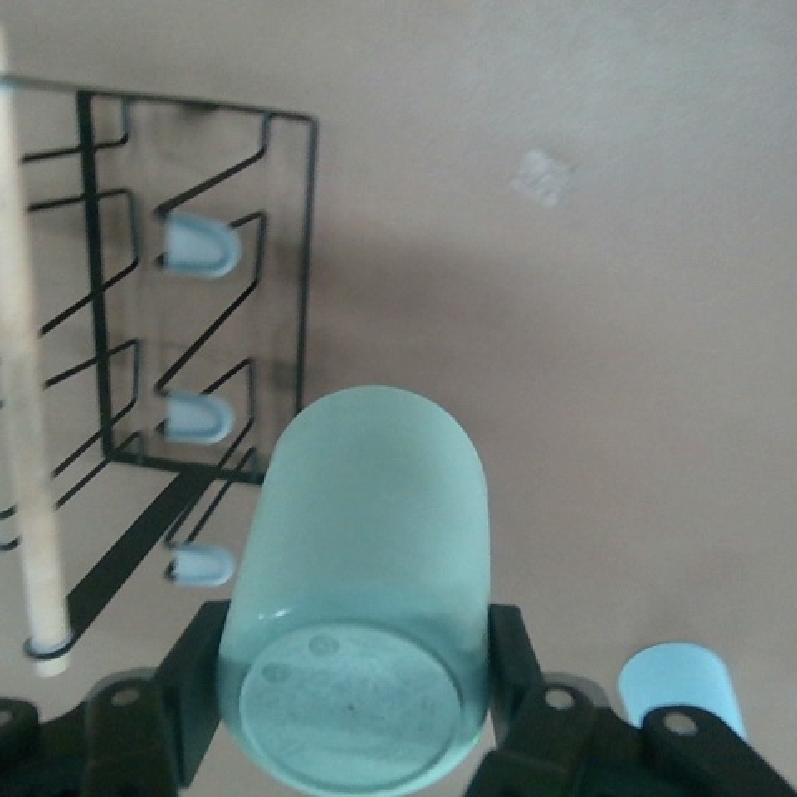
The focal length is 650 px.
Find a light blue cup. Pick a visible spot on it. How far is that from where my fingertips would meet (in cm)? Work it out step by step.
Where the fingertips would meet: at (365, 635), depth ≈ 16.4 cm
Light blue cup: at (354, 651), depth ≈ 11.9 cm
Forward = object depth - fingertip depth = 11.9 - 16.4 = -4.5 cm
Right of the fingertips ≈ 0.1 cm
Down from the fingertips ≈ -1.3 cm
Distance = √(forward² + right² + down²) = √((-4.5)² + 0.1² + (-1.3)²) = 4.7 cm
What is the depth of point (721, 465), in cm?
39.6
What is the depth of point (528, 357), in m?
0.383
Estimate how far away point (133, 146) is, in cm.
35.8
